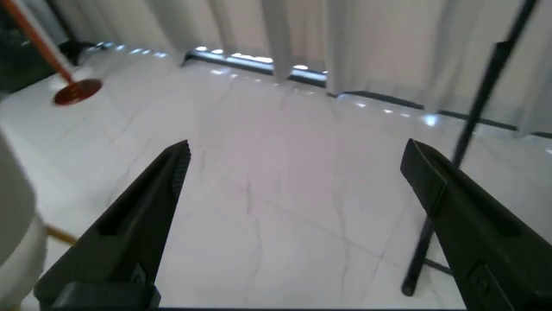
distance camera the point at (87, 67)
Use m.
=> approximately 2.68 meters
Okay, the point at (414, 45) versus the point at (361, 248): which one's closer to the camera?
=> the point at (361, 248)
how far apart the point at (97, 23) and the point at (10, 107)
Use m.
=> approximately 1.13 meters
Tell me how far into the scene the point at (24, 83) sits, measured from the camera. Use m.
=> approximately 2.50 meters
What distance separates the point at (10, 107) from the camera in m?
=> approximately 2.34 meters
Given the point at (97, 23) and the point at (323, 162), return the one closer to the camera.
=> the point at (323, 162)
